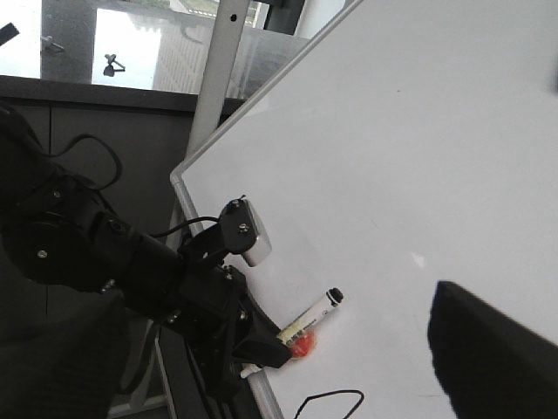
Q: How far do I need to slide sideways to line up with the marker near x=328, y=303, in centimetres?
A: 4.8cm right.
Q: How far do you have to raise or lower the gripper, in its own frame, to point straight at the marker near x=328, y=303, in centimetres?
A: 16.9cm down.
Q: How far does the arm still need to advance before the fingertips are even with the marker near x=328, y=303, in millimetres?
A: 256mm.
